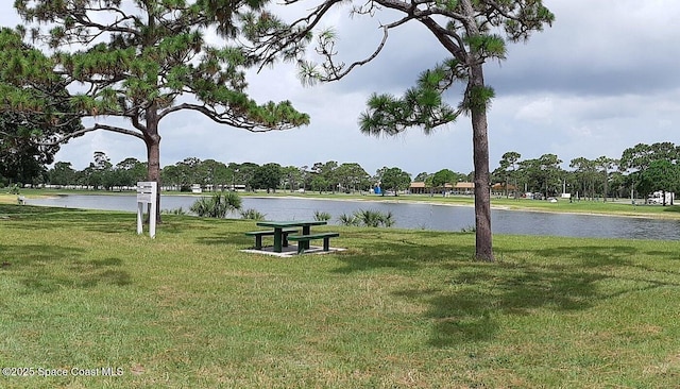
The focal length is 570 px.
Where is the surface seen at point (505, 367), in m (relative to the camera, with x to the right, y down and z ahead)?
(1.00, 1.04, 3.41)

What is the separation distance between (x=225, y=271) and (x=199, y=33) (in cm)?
734

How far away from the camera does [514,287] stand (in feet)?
19.8

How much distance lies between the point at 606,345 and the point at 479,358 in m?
0.98

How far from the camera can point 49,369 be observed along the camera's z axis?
320cm

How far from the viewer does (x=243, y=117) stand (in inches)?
545

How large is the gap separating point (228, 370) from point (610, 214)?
38.3 m

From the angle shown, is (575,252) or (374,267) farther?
(575,252)

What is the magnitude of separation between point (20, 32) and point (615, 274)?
14.3 m

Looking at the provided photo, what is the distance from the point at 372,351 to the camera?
3.70 m

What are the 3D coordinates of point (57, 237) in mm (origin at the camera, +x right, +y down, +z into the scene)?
(-5173, 789, 10367)

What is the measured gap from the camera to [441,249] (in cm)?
971

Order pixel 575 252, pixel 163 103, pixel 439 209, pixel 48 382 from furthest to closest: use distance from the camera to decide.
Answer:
pixel 439 209
pixel 163 103
pixel 575 252
pixel 48 382

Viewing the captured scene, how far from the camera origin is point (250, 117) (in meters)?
13.7

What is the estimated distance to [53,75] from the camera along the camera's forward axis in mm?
12070

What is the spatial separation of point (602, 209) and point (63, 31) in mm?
38022

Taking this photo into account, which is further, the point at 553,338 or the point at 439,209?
the point at 439,209

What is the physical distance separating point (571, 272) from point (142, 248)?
6.44 metres

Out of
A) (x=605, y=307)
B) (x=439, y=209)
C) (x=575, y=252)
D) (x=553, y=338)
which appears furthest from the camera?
(x=439, y=209)

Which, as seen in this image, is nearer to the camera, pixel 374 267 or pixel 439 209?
pixel 374 267

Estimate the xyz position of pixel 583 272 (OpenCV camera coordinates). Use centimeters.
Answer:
(308, 99, 714)

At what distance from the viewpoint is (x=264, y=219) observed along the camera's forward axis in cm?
2031

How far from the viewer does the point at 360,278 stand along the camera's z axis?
21.3 feet
